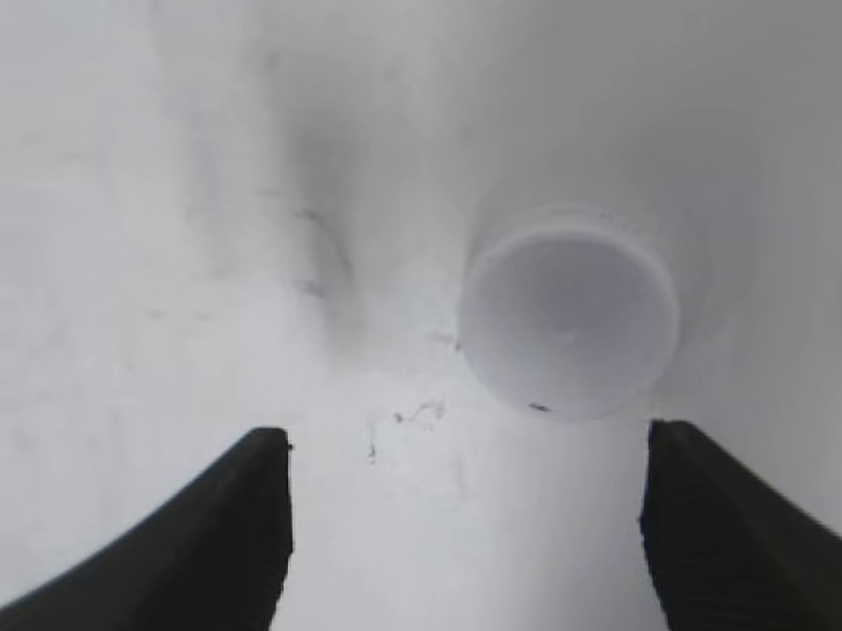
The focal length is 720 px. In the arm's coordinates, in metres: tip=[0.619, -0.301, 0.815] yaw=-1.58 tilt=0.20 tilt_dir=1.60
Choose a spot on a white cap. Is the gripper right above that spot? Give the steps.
White cap: pixel (569, 318)
Where the gripper would land: (493, 400)
Gap right in the picture: about 0.014 m
Gap up in the picture: about 0.021 m
Picture right, in the arm's axes = (cos(yaw), sin(yaw)) = (cos(-1.58), sin(-1.58)) = (-0.009, -1.000)
Picture up, in the arm's axes = (-sin(yaw), cos(yaw)) = (1.000, -0.009)
Move = gap right * picture right + gap up * picture up = 0.014 * (-0.009, -1.000) + 0.021 * (1.000, -0.009) = (0.021, -0.014) m
Target = tip + move = (0.619, -0.301) + (0.021, -0.014) = (0.640, -0.315) m
Length of the move = sqrt(0.021^2 + (-0.014)^2) = 0.025 m
Lined up (within 0.02 m)? 0.025 >= 0.02, so no
